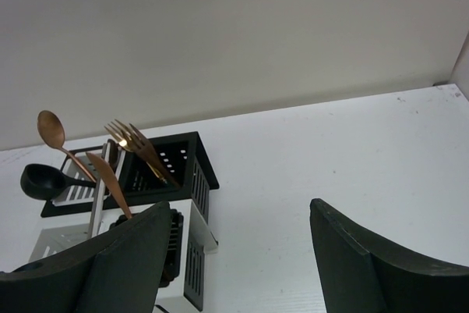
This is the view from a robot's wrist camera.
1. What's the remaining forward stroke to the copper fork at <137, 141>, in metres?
0.201 m along the approach axis.
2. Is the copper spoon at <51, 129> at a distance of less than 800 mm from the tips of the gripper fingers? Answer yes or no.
yes
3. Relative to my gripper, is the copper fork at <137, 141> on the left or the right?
Pretty sure it's left.
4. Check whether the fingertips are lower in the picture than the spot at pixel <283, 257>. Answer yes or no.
No.
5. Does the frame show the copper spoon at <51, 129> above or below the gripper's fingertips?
The copper spoon at <51, 129> appears above the gripper's fingertips in the frame.
